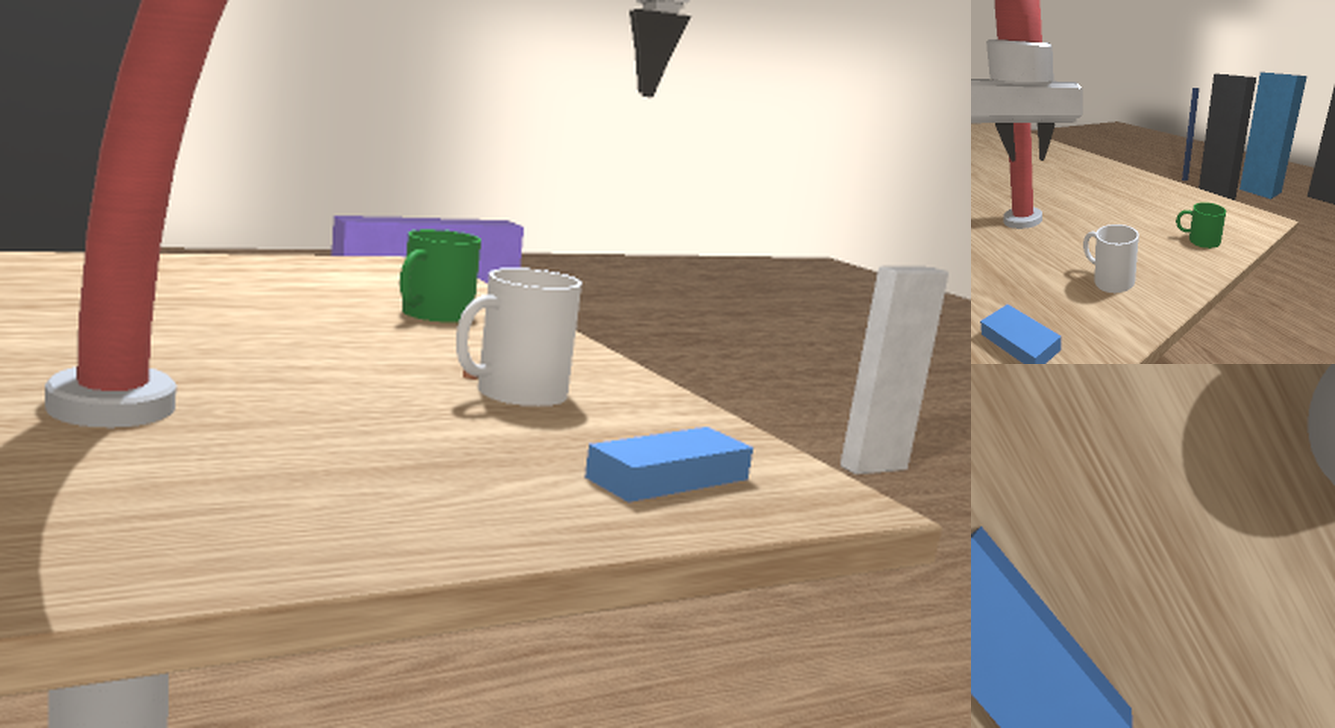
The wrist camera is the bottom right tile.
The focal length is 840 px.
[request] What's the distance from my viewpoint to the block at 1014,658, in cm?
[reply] Maybe 37.4 centimetres.
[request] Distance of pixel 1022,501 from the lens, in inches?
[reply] I'd estimate 15.1 inches.
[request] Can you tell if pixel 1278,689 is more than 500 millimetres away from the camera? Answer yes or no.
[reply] no
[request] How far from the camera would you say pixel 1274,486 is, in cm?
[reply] It's 38.7 centimetres away.
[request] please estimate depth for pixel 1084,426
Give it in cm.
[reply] It's roughly 37.7 centimetres from the lens.
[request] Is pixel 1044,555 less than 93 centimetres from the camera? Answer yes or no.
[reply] yes
